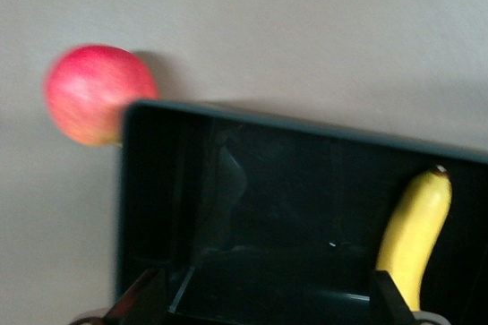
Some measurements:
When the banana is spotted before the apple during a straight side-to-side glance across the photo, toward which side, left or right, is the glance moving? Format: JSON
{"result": "left"}

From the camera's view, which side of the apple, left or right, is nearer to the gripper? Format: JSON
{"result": "right"}

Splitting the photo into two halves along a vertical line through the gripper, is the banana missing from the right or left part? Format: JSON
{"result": "left"}

